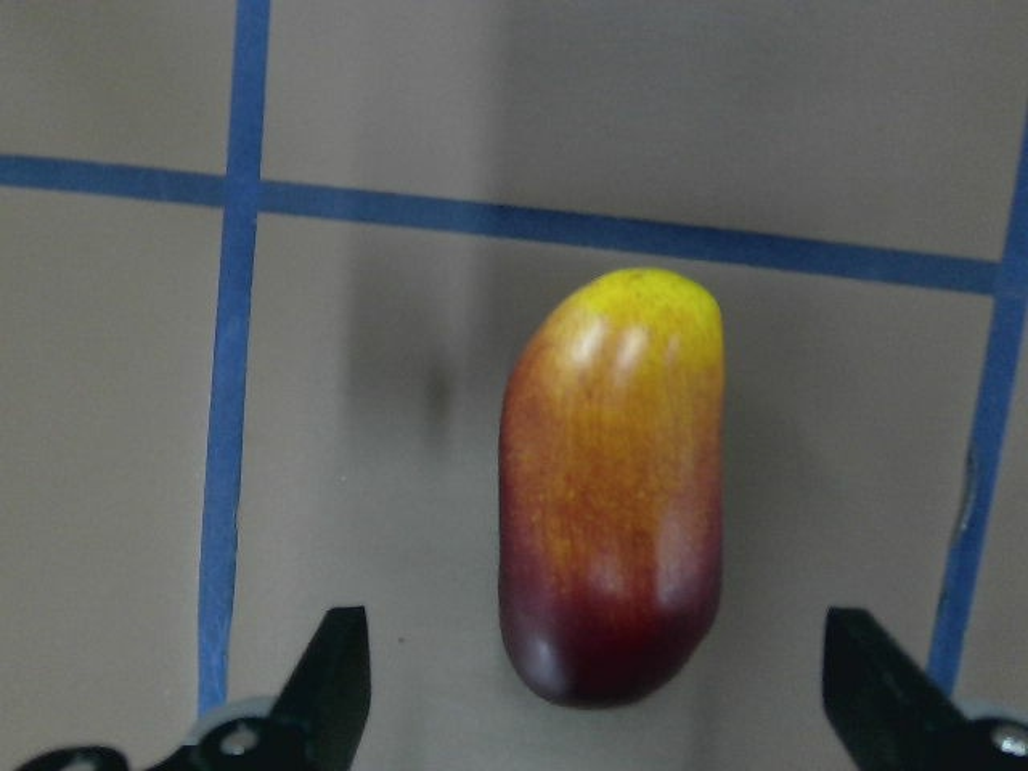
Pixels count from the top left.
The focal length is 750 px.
Operator: For a two-finger grasp, how wide is the mango at (614,492)?
Robot: Around 55 mm, I'd say.
Operator: How long does the mango at (614,492) measure from end to end?
Robot: 109 mm end to end.
Operator: Range to the mango at (614,492)?
Robot: Roughly 176 mm from the viewpoint.
